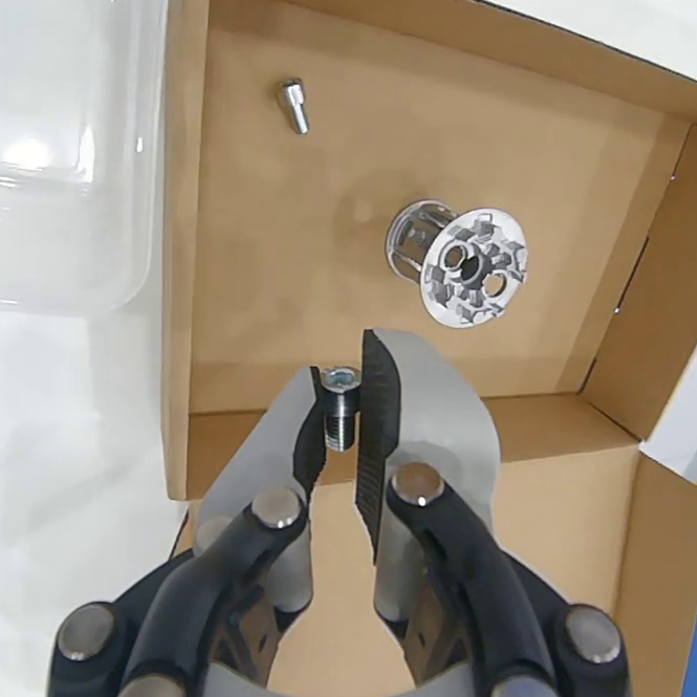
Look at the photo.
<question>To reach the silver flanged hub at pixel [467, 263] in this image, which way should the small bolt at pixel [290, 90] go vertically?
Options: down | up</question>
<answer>down</answer>
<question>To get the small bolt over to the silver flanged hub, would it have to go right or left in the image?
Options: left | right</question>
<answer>right</answer>
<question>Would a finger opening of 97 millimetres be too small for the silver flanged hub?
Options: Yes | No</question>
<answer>No</answer>
